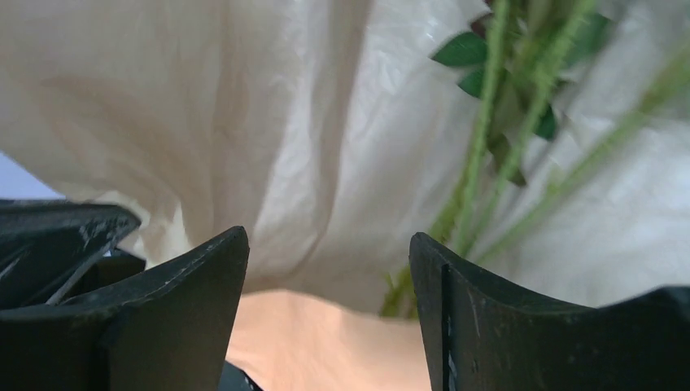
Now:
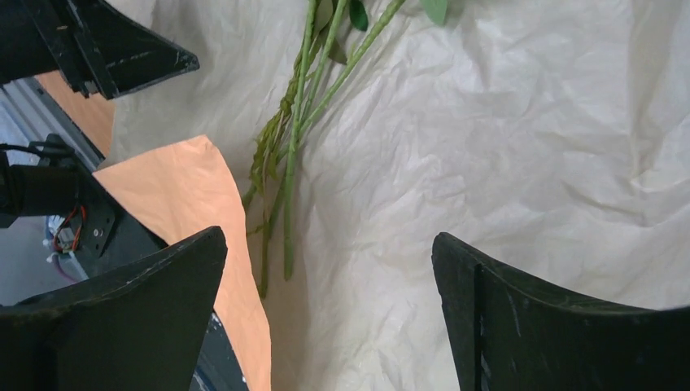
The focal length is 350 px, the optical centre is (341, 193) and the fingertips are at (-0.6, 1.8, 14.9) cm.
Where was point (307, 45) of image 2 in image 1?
[477, 161]
